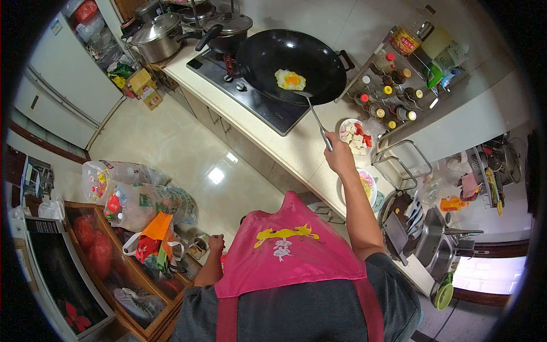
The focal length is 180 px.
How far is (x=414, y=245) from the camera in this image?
0.69 metres

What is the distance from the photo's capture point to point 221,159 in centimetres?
156.0

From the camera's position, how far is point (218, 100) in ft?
2.47

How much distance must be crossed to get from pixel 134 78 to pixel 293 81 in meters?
1.69

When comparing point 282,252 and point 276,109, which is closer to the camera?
point 282,252

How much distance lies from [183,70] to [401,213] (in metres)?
1.40

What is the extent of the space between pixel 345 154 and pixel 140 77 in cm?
196.6

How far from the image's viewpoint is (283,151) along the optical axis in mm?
727

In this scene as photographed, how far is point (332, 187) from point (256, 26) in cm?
100.9

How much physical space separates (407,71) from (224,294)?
75.7 cm

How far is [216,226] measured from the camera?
4.626 ft

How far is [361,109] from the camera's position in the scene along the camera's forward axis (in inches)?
32.38

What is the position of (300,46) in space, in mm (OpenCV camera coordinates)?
(131, -622, 679)

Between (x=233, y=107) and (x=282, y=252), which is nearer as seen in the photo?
(x=282, y=252)

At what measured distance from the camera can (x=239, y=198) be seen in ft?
4.89

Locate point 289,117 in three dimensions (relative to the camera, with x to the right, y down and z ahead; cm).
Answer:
(7.1, -24.9, 74.3)

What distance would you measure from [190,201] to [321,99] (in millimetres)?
1218

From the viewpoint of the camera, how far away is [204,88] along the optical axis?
0.76m

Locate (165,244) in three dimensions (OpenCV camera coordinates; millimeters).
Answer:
(-568, 370, 738)

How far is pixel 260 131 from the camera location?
734 mm
